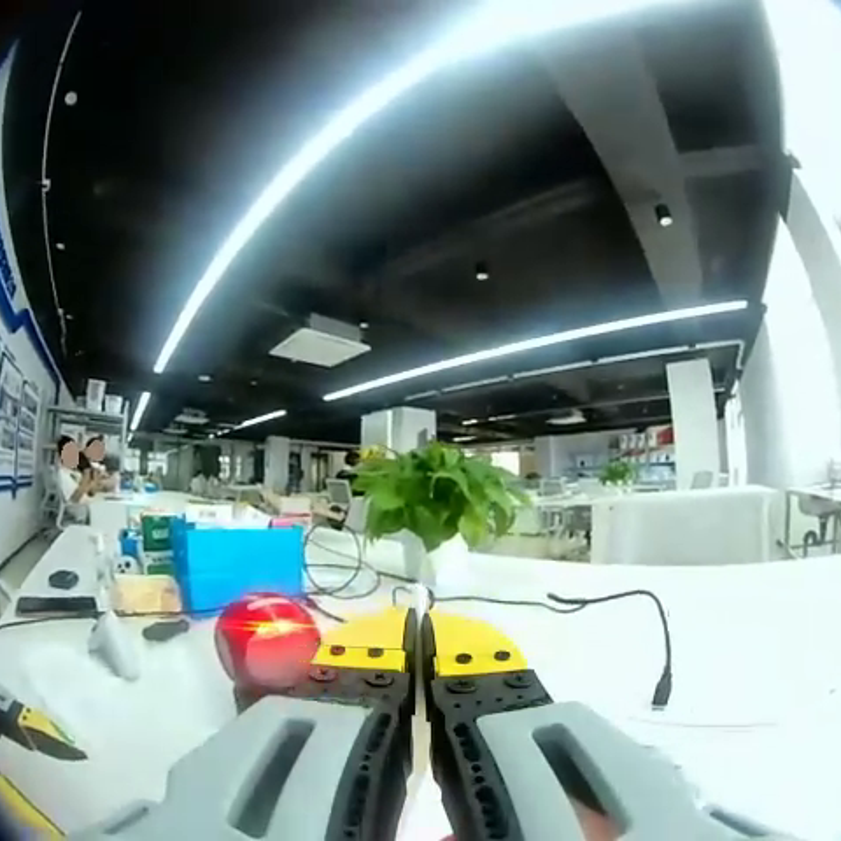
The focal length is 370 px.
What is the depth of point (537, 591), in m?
0.678
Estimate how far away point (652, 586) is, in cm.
60.0
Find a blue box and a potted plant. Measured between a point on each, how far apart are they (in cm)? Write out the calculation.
Blue box: at (235, 565), depth ≈ 50.2 cm
Potted plant: at (433, 496), depth ≈ 70.6 cm
Difference across the image ≈ 32.6 cm
Depth difference = 70.6 - 50.2 = 20.4 cm
Straight-line distance = √(difference across the image² + depth difference²) = √(32.6² + 20.4²) = 38.5 cm
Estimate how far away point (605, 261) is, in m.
2.674
